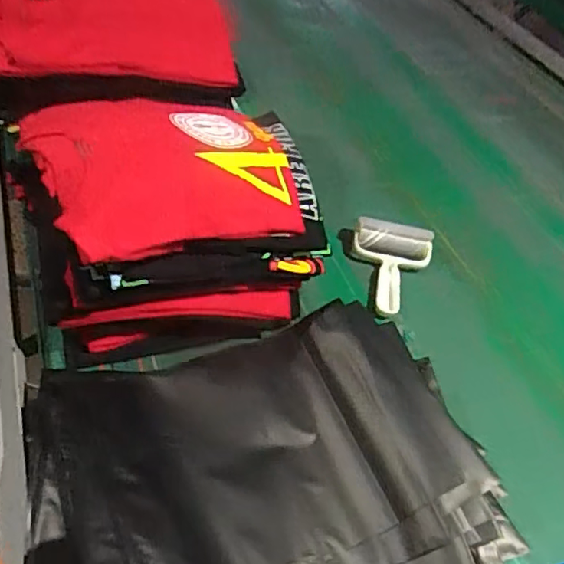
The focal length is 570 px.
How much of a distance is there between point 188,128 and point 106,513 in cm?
40.7

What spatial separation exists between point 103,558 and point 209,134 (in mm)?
434

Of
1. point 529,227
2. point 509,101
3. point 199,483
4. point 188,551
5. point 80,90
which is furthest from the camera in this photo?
point 509,101

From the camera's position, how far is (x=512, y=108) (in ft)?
4.16

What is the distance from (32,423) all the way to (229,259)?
266 mm

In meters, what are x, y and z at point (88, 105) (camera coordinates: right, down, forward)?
(-0.215, -0.196, 0.628)

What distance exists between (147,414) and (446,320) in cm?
44.4

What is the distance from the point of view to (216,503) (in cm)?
55.6

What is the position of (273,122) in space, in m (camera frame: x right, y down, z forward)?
(-0.011, -0.208, 0.737)

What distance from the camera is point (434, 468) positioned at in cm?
56.9

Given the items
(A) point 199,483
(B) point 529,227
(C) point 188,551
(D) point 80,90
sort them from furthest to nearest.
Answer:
1. (B) point 529,227
2. (D) point 80,90
3. (A) point 199,483
4. (C) point 188,551

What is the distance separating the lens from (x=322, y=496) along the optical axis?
0.58 metres

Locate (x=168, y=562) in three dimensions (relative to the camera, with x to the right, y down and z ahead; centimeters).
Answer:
(-9.7, 24.0, 48.4)

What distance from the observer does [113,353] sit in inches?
26.81

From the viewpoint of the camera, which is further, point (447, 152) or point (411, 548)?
point (447, 152)

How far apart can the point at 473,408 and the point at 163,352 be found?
17.19 inches

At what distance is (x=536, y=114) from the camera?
124.9 centimetres

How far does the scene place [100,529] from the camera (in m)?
0.48

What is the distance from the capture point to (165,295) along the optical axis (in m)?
0.62

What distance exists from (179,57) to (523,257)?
0.57m

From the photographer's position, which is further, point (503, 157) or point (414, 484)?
point (503, 157)

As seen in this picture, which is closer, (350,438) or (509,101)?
(350,438)

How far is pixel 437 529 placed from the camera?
1.770 ft
